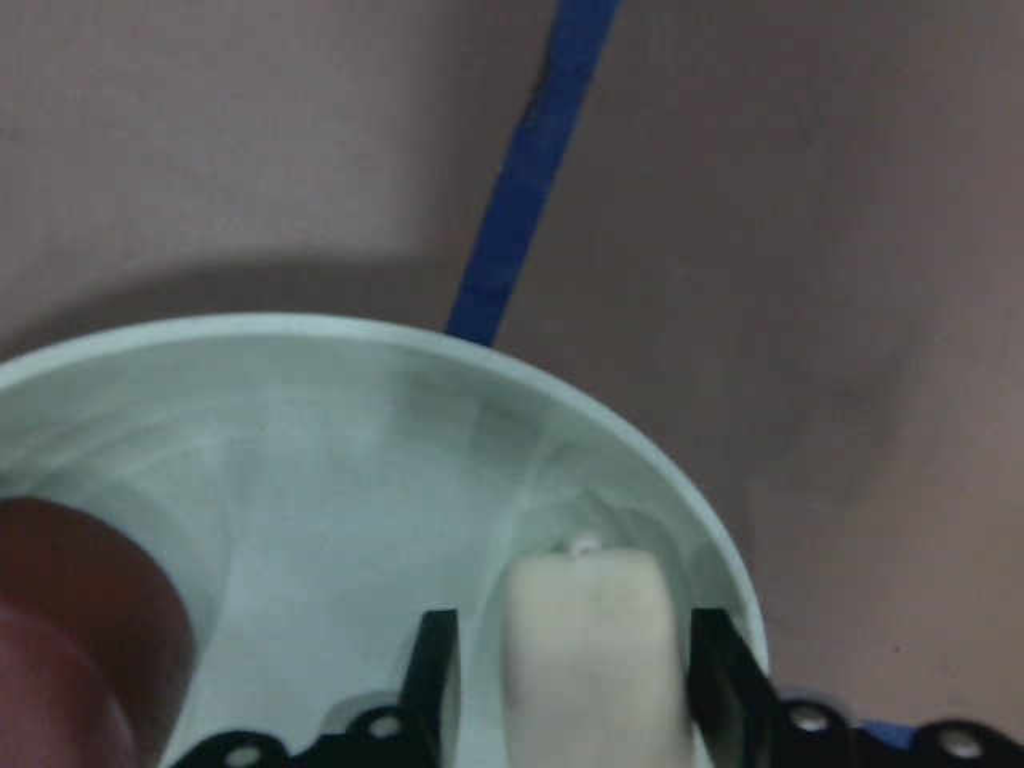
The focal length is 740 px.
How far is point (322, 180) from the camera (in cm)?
13.1
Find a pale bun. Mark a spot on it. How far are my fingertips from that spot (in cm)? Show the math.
Where the fingertips would meet: at (573, 652), depth ≈ 16.0 cm
Pale bun: at (591, 624), depth ≈ 14.2 cm
Ahead = object depth - fingertip depth = 14.2 - 16.0 = -1.8 cm
Right of the fingertips ≈ 0.2 cm
Down from the fingertips ≈ -1.2 cm
Straight-line distance = √(ahead² + right² + down²) = √((-1.8)² + 0.2² + (-1.2)²) = 2.2 cm
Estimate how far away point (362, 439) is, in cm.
14.6
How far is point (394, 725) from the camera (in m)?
0.111
